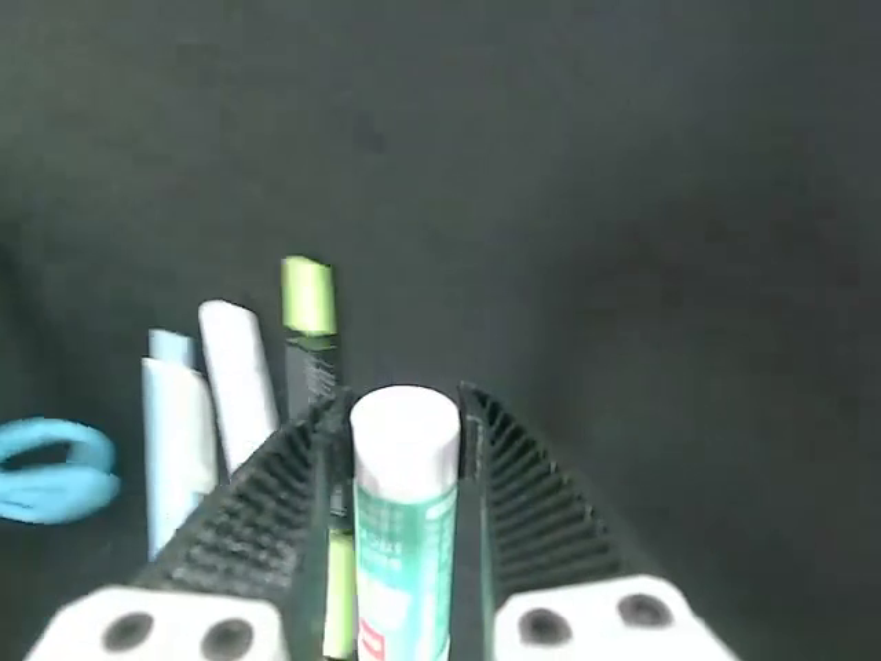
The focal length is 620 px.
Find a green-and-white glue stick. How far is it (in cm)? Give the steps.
Position in the image: (402, 508)
Endpoints: (354, 523), (454, 523)
Size in pixels = 454 - 354 = 100 px
Physical size ~ 2.1 cm
Distance = focal length * physical size / size in pixels = 620 * 2.1 / 100 = 13.0 cm
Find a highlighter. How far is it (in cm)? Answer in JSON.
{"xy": [307, 295], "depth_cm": 22.9}
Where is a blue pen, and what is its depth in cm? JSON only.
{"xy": [168, 413], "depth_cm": 22.2}
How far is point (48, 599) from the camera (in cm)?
22.2
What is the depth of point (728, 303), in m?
0.24
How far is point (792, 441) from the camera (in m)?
0.23
